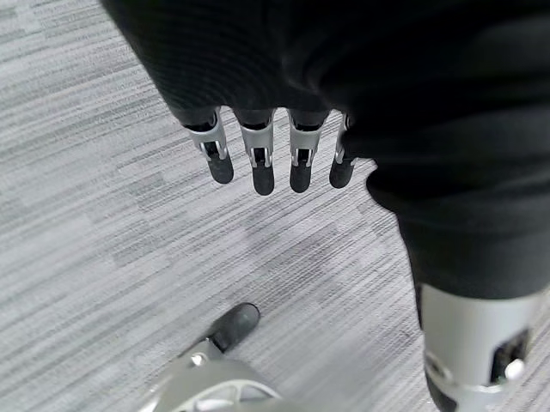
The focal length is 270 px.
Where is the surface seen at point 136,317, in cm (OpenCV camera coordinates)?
(-26.7, 17.7, 49.8)

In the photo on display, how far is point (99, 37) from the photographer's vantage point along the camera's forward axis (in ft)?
1.868

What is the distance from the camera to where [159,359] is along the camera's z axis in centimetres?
49.3

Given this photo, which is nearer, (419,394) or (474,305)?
(474,305)

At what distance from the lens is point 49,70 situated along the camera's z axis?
0.537 metres

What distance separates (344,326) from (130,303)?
423 millimetres

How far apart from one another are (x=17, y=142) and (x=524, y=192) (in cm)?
72.5

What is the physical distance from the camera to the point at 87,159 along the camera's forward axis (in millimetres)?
525

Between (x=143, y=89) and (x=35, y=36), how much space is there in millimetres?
238

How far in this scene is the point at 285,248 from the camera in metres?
0.572

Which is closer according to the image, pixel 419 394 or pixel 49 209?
pixel 49 209

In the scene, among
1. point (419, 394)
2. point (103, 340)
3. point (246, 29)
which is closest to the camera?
point (246, 29)

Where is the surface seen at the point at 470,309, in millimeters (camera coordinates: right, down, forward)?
(45, 21, 64)

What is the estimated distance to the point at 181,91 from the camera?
8.0 centimetres

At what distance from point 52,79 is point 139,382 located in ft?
2.002

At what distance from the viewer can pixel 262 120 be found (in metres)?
0.132

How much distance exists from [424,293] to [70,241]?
0.604 metres

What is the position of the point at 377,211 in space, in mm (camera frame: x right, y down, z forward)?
(227, -23, 632)

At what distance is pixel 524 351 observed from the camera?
0.220 ft

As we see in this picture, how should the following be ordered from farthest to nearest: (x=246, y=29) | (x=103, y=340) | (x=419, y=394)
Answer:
1. (x=419, y=394)
2. (x=103, y=340)
3. (x=246, y=29)

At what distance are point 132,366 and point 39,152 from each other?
439 millimetres

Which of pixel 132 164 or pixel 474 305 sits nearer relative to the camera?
pixel 474 305

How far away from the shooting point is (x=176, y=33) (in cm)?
6.1
